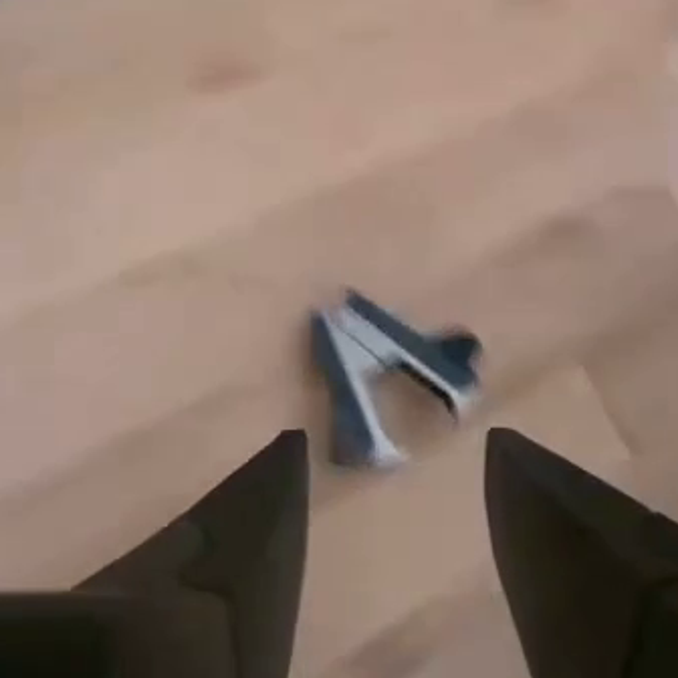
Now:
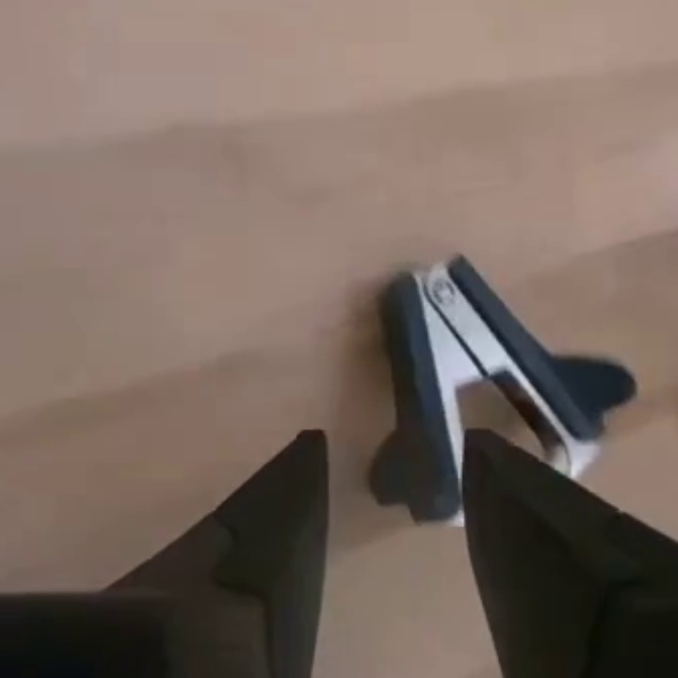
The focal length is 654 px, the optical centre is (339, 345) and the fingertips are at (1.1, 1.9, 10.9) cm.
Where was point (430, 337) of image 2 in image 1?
[340, 350]
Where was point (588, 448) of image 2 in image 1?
[469, 392]
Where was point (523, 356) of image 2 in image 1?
[409, 344]
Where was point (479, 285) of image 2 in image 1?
[368, 305]
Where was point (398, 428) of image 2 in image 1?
[337, 416]
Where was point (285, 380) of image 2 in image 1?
[252, 402]
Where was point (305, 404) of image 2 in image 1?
[271, 416]
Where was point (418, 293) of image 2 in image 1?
[326, 322]
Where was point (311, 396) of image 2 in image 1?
[274, 409]
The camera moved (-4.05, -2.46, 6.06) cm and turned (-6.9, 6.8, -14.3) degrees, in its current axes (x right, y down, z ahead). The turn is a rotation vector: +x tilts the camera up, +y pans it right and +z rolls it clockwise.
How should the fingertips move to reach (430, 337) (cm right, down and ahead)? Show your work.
Match in image 1: (340, 350)
Lens distortion: small
Corrected for the turn = (340, 350) rotated by (6.9, -6.8, 14.3) degrees = (271, 262)
Shift in x = 271 − 430 = -159 px
Pixels from centre = 271 − 339 = -68 px
Depth = (focal length × move right − pixels from centre × move ahead) / shift = (654 × (-4.05) − (-68) × 6.06) / (-159) = (-2648.7 − (-412.08)) / (-159) = -2236.62 / (-159) = 14.1 cm
Right of the camera = (x − centre x) × depth / focal length = (430 − 339) × 14.1 / 654 = 2.0 cm
Down from the camera = (y − centre y) × depth / focal length = (337 − 345) × 14.1 / 654 = -0.2 cm
Offset = (right, down, depth) − fingertips = (2.0, -0.2, 14.1) − (1.1, 1.9, 10.9) = (0.9, -2.1, 3.2) cm
If I closed now, would that point be between the fingertips? no
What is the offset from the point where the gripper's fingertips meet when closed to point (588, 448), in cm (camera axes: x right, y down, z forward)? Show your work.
Match in image 1: (469, 392)
Lens distortion: small
Corrected for the turn = (469, 392) rotated by (6.9, -6.8, 14.3) degrees = (385, 334)
Shift in x = 385 − 588 = -203 px
Pixels from centre = 385 − 339 = 46 px
Depth = (focal length × move right − pixels from centre × move ahead) / shift = (654 × (-4.05) − 46 × 6.06) / (-203) = (-2648.7 − 278.76) / (-203) = -2927.46 / (-203) = 14.4 cm
Right of the camera = (x − centre x) × depth / focal length = (588 − 339) × 14.4 / 654 = 5.5 cm
Down from the camera = (y − centre y) × depth / focal length = (448 − 345) × 14.4 / 654 = 2.3 cm
Offset = (right, down, depth) − fingertips = (5.5, 2.3, 14.4) − (1.1, 1.9, 10.9) = (4.4, 0.4, 3.5) cm
If I closed now, would that point be between the fingertips? no
